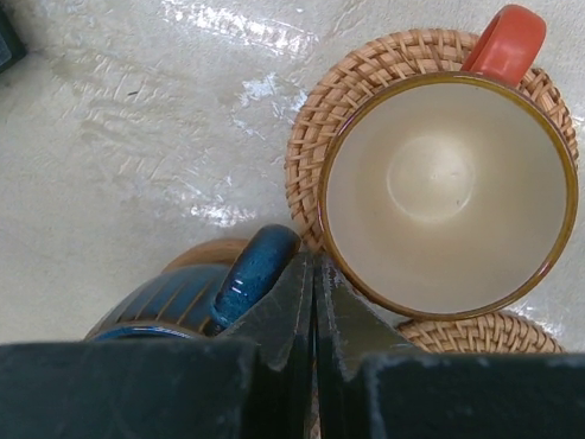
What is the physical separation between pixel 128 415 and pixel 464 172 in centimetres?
15.0

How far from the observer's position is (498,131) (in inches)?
4.52

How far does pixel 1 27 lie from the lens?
0.590 feet

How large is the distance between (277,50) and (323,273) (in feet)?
0.321

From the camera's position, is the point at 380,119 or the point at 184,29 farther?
the point at 184,29

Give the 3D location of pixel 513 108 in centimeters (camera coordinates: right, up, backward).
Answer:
(5.4, 2.7, -10.9)

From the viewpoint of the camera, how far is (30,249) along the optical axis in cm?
22.3

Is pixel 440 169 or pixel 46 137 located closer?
pixel 440 169

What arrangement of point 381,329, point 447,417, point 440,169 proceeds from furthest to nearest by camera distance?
point 440,169 > point 381,329 > point 447,417

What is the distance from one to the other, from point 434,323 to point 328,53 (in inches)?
4.40

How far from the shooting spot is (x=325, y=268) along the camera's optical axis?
0.125m

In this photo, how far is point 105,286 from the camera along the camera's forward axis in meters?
0.218

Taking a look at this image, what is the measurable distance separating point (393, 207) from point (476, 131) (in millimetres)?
51

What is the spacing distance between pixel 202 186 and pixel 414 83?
11.0 centimetres

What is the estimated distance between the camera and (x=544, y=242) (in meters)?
0.115

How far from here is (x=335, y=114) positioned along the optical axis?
173mm

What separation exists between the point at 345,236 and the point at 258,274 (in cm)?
3.1

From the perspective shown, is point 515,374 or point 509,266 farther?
point 509,266

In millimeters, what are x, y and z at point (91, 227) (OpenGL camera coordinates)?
(-89, -3, -213)

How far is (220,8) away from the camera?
0.179 meters

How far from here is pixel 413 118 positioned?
131 mm

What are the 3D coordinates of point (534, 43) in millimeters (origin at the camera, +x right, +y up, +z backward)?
(59, 43, -108)

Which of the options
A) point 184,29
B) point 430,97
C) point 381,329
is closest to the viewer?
point 381,329
